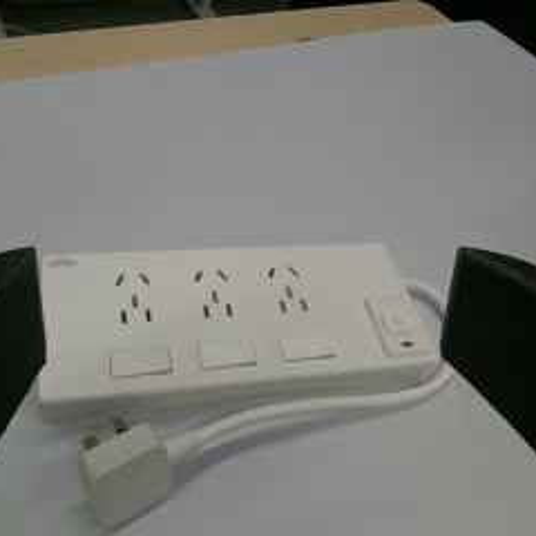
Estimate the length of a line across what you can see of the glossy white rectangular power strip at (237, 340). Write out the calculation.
Real size ~ 8.9 cm
Endpoints: (233, 249), (241, 401)
Apparent size = sqrt((241 - 233)**2 + (401 - 249)**2) = 152 px
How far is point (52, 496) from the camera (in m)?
0.22
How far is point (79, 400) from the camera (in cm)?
22.7
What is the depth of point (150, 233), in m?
0.32
